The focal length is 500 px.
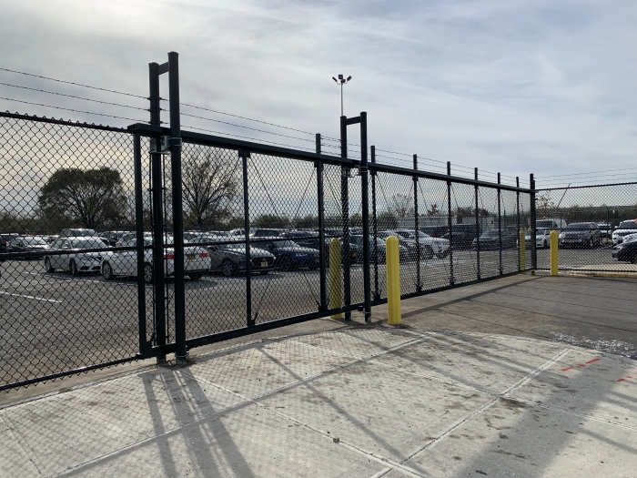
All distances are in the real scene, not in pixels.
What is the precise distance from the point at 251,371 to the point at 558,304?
657cm

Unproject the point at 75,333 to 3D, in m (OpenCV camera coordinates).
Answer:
(-3.65, 1.42, 7.54)

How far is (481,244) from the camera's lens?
1190 cm

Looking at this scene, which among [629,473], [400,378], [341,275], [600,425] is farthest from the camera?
[341,275]

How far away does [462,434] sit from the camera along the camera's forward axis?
3527 mm

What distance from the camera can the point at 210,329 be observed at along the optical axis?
7.21m

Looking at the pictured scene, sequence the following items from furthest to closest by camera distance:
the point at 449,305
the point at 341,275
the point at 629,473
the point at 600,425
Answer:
the point at 449,305
the point at 341,275
the point at 600,425
the point at 629,473

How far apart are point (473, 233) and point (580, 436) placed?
835cm

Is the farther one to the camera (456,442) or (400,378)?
(400,378)

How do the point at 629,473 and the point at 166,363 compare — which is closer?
the point at 629,473

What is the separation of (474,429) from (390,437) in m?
0.64

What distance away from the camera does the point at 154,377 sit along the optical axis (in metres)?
4.79

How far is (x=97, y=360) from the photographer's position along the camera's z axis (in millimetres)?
5840

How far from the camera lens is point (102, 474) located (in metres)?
2.98

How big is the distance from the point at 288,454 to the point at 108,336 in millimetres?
4950

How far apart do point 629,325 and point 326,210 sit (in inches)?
186

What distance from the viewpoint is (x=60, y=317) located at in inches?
343

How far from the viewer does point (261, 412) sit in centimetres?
392

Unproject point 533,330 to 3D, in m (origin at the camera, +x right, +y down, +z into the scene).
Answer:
(3.02, 1.29, 7.02)

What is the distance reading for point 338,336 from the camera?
6539mm

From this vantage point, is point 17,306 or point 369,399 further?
point 17,306

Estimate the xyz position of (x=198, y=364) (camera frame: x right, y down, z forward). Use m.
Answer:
(-1.24, 1.30, 5.20)

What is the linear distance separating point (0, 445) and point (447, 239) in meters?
8.77
